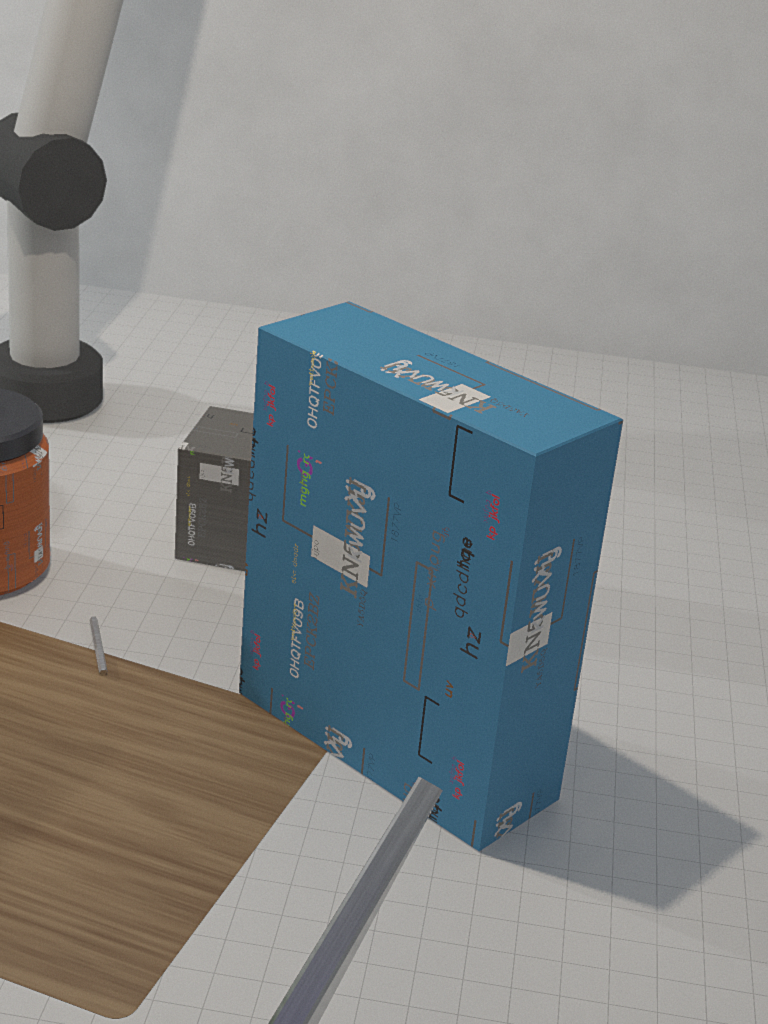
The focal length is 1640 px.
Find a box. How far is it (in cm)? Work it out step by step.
Location: (422, 561)
Opposite edges: (372, 780), (446, 343)
Apparent size = √((446 − 372)² + (780 − 343)²) = 443 px
True size ≈ 21.3 cm
Distance = focal length × true size ÷ apparent size = 1640 × 21.3 ÷ 443 = 78.9 cm
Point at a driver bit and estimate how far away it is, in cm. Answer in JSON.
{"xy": [98, 646], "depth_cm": 86.6}
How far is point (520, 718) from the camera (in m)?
0.730
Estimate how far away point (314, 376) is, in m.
0.734
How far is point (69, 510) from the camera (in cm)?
100.3
